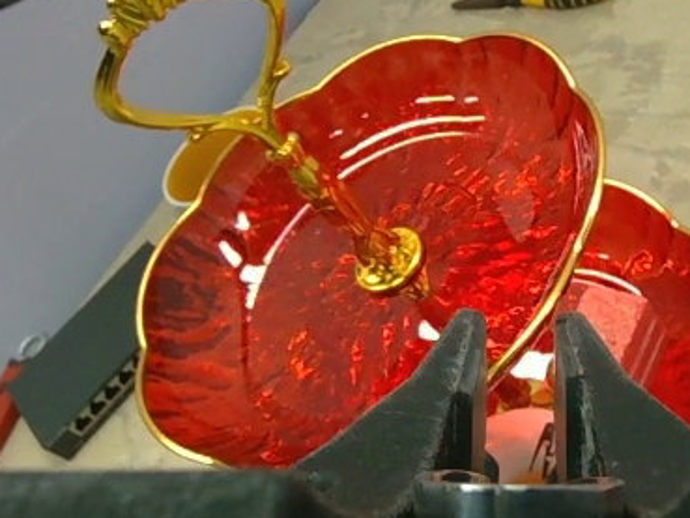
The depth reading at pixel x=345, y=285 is 10.4 in.
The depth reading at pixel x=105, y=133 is 32.1 in.
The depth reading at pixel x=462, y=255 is 9.5 in.
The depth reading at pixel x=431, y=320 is 9.4 in.
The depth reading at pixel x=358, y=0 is 33.9 in.
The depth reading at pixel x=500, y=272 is 9.0 in.
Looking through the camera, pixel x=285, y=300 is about 10.8 in away.
